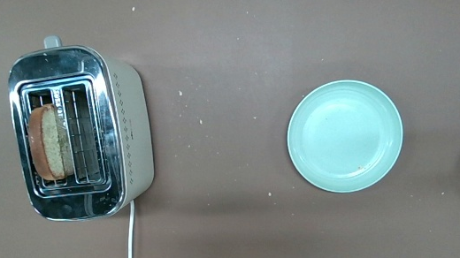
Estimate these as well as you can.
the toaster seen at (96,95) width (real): 21 centimetres
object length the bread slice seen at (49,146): 10 centimetres
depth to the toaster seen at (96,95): 47 centimetres
